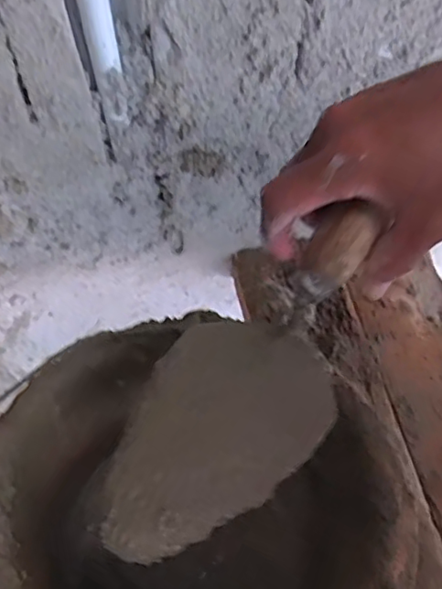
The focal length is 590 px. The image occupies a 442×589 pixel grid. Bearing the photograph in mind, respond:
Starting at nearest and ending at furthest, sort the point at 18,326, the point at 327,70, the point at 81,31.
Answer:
the point at 81,31 → the point at 327,70 → the point at 18,326

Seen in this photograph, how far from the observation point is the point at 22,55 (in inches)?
17.37

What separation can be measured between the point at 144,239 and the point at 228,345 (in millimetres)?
350

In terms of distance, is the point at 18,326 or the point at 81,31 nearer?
the point at 81,31

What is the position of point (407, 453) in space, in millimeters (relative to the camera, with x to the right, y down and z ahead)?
(190, 161, 582)

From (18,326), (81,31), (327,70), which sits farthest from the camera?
(18,326)

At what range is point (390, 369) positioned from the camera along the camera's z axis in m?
0.633

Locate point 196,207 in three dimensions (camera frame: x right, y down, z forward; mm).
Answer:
(-24, -90, 616)

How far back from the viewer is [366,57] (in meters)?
0.509

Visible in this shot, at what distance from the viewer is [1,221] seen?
0.579 meters

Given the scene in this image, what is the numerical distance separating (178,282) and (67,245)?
15.6cm

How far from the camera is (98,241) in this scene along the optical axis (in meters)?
0.631

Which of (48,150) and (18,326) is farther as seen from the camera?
(18,326)

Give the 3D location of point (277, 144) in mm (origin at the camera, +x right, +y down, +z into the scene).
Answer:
(57, -146, 578)

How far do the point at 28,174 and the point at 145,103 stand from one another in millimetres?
126

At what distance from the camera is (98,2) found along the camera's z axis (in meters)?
0.424

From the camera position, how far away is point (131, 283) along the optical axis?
0.706 metres

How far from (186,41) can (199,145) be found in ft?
0.369

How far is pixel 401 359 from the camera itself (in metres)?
0.641

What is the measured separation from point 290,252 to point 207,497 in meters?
0.127

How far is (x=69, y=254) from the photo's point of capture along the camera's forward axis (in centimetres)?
63.4

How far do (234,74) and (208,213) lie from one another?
0.166 metres
